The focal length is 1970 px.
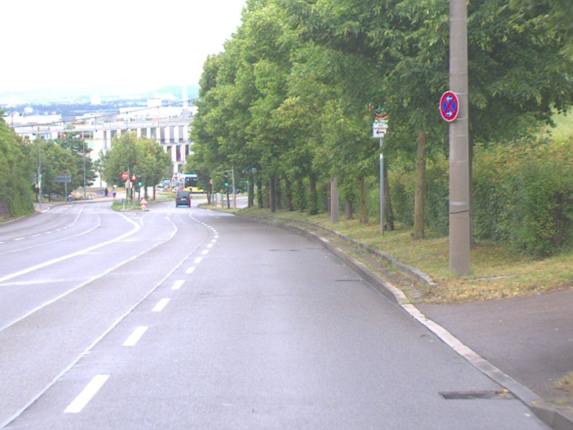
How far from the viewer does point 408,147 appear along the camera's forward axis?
44.3 m

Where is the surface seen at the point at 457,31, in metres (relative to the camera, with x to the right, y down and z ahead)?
(2.65, -2.83, 30.68)

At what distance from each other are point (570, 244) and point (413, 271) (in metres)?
5.47

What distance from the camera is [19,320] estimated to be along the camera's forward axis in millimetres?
23848

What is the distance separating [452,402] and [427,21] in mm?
17798

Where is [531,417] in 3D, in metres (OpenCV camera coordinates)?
(1.69, 1.39, 13.57)

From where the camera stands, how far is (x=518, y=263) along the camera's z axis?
29.8 m

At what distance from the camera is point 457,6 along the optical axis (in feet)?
102

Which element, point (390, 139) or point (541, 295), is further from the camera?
point (390, 139)

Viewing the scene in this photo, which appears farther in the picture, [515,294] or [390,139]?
[390,139]

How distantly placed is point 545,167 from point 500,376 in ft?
41.4

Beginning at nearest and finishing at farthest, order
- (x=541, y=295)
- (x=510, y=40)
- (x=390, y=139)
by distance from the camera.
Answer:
(x=541, y=295)
(x=510, y=40)
(x=390, y=139)

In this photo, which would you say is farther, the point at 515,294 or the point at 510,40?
the point at 510,40

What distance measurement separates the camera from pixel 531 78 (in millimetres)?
31381

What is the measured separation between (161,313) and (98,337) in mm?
4204

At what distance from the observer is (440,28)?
31.8 m

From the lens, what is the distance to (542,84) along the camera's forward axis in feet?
103

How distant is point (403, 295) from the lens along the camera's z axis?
29453mm

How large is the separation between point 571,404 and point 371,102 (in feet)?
96.9

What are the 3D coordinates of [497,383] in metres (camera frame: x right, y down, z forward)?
(1.74, 1.37, 16.22)

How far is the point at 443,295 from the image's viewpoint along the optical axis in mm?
27309

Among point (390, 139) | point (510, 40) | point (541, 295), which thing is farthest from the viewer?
point (390, 139)

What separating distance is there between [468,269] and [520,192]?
1.44m
